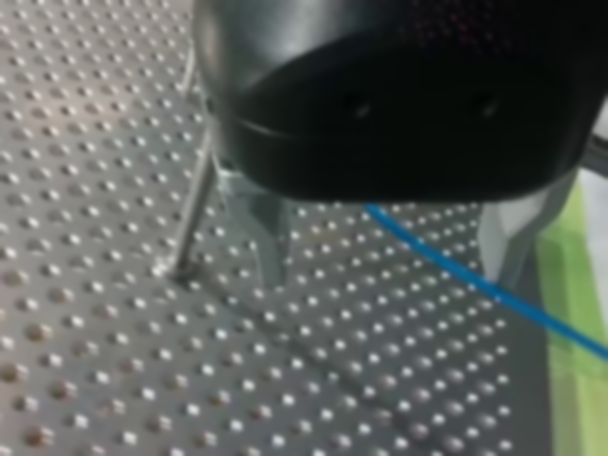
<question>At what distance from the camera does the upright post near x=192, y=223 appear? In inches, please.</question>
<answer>~11 in</answer>
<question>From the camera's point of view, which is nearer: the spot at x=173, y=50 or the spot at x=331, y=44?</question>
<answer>the spot at x=331, y=44</answer>
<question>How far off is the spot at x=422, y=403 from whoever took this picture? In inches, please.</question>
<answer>~12 in</answer>
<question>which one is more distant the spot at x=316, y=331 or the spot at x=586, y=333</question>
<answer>the spot at x=586, y=333</answer>
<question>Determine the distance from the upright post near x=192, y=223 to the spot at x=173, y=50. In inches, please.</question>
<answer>~7 in</answer>
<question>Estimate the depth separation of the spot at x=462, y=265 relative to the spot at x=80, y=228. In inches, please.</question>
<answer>~3 in</answer>
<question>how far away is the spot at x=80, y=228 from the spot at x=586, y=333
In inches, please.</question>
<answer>~12 in</answer>
